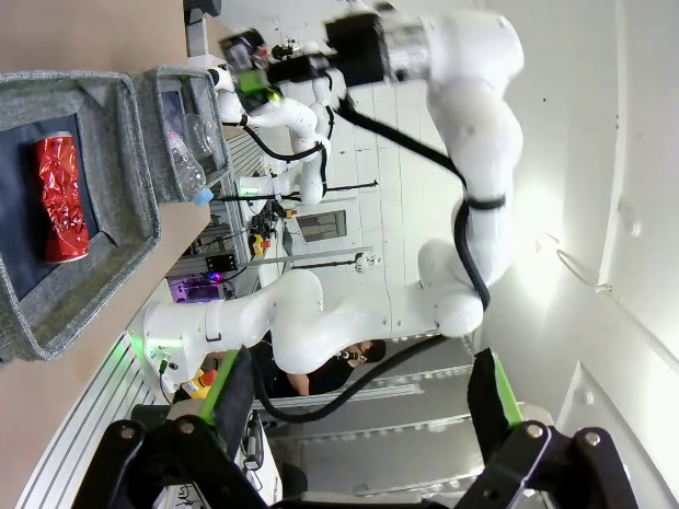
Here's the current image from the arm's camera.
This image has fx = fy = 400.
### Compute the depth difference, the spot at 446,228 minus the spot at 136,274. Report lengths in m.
3.16 m.

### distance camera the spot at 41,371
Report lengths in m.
0.30 m.

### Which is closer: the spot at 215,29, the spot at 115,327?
The spot at 115,327.

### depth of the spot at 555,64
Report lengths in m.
2.15 m.

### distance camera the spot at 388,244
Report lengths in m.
3.74 m.

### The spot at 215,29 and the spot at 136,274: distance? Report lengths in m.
1.59 m.

